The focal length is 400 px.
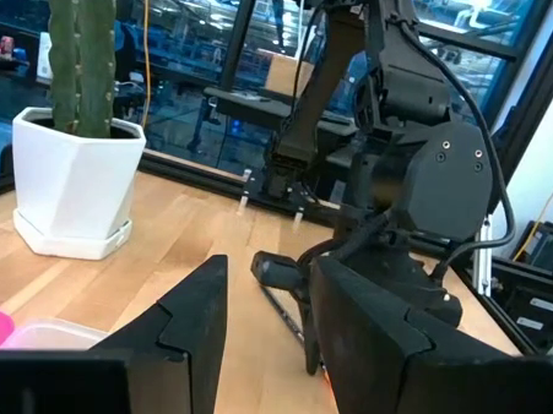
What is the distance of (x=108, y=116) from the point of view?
0.411 meters

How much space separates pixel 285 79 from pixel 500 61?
268.4cm

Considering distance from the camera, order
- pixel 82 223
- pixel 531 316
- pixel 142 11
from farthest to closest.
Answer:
pixel 142 11
pixel 531 316
pixel 82 223

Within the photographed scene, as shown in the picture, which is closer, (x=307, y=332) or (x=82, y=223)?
(x=307, y=332)

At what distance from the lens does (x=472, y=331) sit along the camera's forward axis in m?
0.559

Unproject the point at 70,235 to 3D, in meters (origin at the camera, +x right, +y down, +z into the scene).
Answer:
(-0.222, 0.031, 0.405)

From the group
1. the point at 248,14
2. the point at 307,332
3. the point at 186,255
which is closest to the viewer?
the point at 307,332

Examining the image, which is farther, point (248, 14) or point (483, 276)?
point (248, 14)

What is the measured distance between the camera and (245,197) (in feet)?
2.459

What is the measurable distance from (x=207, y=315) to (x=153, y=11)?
3641mm

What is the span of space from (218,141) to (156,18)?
1127mm

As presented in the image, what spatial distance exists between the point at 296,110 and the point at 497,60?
3.450 meters

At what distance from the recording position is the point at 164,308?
0.236 ft

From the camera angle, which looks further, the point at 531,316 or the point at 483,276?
the point at 531,316

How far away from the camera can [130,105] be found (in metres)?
2.518

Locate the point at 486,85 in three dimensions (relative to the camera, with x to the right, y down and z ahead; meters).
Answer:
(1.737, -1.021, 3.492)

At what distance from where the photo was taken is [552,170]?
3.151 m

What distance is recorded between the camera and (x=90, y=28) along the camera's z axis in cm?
36.4

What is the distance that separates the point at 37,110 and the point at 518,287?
2.803 feet

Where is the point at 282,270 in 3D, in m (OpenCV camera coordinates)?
(0.004, 0.051, 0.325)

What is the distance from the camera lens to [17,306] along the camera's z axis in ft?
1.043

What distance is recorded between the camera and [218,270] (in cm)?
9.3

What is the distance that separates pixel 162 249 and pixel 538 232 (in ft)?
11.253
